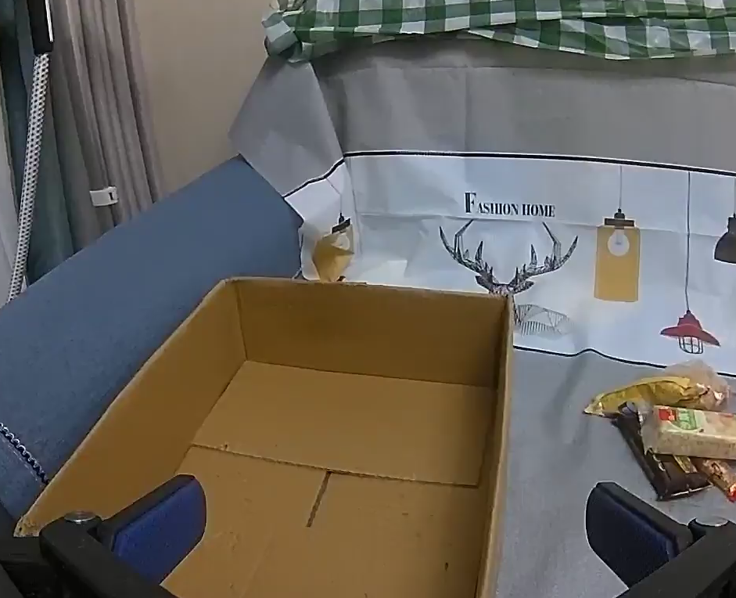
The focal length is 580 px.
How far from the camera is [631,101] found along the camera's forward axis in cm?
69.5

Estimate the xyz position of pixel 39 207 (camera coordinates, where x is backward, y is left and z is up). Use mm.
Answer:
(-898, 570, 167)

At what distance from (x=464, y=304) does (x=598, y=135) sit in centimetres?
37.3

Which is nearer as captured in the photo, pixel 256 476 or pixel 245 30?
pixel 256 476

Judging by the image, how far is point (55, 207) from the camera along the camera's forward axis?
35.86 inches

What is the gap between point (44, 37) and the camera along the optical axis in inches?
28.71

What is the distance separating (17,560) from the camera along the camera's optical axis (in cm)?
7.5

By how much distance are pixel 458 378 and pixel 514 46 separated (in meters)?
0.46

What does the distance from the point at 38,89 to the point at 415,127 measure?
0.58 metres

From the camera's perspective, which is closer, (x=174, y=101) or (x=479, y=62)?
(x=479, y=62)

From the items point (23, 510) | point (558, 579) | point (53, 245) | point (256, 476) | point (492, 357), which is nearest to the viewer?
point (23, 510)

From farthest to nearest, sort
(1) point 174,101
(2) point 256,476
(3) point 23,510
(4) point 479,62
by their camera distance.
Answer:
(1) point 174,101 > (4) point 479,62 > (2) point 256,476 > (3) point 23,510

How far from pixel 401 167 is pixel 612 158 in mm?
288

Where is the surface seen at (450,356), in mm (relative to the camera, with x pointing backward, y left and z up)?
(-553, -78, -54)

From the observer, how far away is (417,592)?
0.36 meters

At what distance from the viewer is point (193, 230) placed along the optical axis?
2.086 ft

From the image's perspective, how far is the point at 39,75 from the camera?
0.75m

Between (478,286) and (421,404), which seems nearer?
(421,404)

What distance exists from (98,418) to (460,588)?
0.30m

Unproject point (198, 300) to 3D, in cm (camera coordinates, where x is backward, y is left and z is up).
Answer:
(-56.6, 16.8, 0.0)

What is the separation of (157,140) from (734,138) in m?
1.08

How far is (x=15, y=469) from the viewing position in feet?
1.14

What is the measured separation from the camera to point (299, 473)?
47.5cm
